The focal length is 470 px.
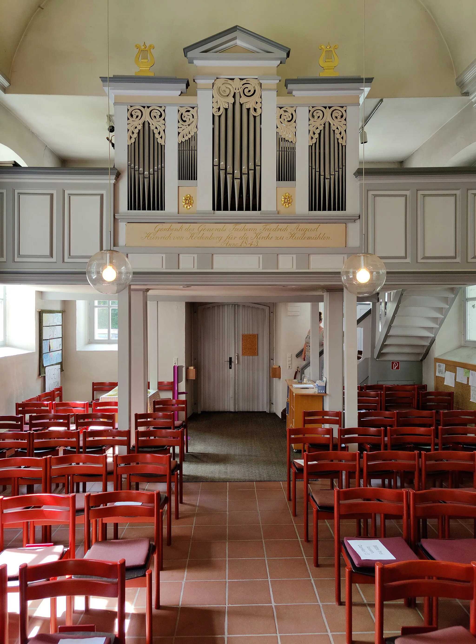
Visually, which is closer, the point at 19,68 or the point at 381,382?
the point at 19,68

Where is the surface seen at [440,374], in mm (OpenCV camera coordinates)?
(4102, 1057, 9516)

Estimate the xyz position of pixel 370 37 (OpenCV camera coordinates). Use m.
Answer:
(2.01, -4.31, 7.11)

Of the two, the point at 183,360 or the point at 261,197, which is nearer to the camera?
the point at 261,197

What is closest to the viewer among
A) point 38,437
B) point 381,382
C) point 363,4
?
point 38,437

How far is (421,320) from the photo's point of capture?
30.7 ft

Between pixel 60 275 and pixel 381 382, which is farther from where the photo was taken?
pixel 381 382

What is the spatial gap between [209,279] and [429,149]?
5329 millimetres

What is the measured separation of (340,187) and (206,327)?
6570 mm

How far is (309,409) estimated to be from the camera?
766cm

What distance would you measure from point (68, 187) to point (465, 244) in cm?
535

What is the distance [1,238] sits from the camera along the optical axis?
6.23 meters

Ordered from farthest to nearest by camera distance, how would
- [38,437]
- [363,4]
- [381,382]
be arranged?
[381,382], [363,4], [38,437]

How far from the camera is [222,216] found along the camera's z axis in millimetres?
6156

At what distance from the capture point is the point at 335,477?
5023mm

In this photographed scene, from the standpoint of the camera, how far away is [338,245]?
6.25 metres

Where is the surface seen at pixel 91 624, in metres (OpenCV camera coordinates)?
(-0.95, 1.97, 3.04)

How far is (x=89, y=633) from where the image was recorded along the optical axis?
239 centimetres

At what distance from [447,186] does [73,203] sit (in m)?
5.01

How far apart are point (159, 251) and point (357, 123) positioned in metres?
3.12

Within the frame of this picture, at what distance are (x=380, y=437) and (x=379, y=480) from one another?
1598 mm

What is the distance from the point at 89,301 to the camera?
11.9 m

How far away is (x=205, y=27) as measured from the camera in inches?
276
